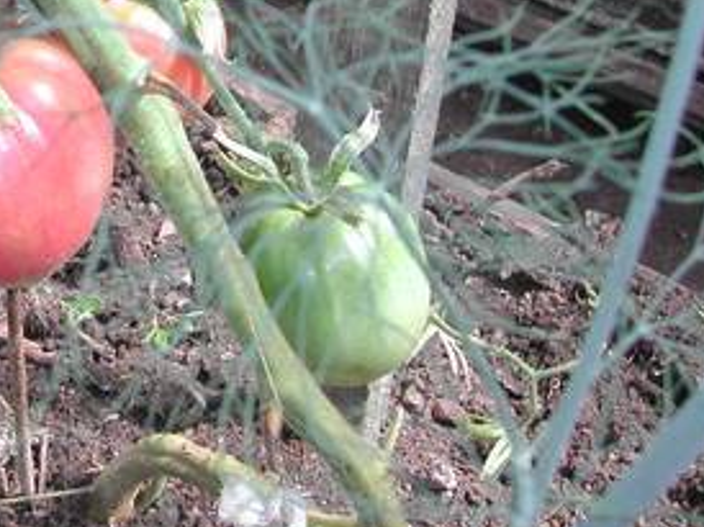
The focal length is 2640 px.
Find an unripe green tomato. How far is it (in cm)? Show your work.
Location: (340, 281)
Endpoints: (283, 196), (396, 366)
Size in pixels = sqrt((396 - 283)**2 + (366 - 196)**2) = 204 px
Actual size ~ 7.4 cm
Depth = focal length * actual size / size in pixels = 2640 * 7.4 / 204 = 95.8 cm
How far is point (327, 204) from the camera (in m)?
0.962
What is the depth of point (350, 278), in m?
0.951
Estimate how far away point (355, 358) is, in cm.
96.5
